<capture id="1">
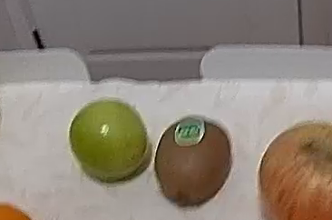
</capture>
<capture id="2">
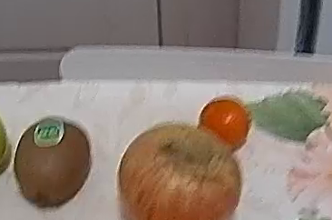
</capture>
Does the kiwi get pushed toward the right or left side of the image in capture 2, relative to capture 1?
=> left
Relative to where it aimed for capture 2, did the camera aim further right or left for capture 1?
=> left
